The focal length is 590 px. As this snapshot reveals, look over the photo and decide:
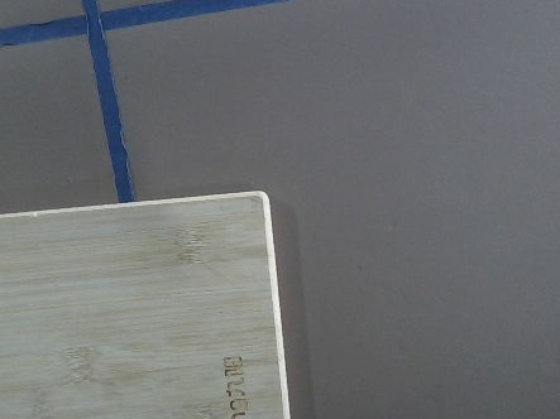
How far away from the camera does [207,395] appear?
0.310 metres

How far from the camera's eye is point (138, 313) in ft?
1.017

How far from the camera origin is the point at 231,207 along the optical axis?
1.012 feet

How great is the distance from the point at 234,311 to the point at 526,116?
19.3 centimetres

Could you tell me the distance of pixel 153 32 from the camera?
32.4cm

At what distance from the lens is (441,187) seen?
0.325 m

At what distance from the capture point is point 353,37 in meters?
0.323

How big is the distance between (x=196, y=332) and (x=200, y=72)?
5.52 inches

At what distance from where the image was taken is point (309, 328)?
0.326 m

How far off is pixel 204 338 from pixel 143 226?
0.220 feet

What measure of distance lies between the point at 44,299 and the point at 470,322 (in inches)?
9.10

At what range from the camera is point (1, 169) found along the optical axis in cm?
32.6

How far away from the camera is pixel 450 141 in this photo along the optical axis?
32.4 centimetres

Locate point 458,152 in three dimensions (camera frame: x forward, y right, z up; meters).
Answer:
(0.324, 0.099, 0.032)

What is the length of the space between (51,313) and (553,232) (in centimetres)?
27.6

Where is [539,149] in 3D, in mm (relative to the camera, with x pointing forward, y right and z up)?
(324, 144, 34)

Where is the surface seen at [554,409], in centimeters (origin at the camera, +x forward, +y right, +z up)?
(32.7, 15.7, -11.5)
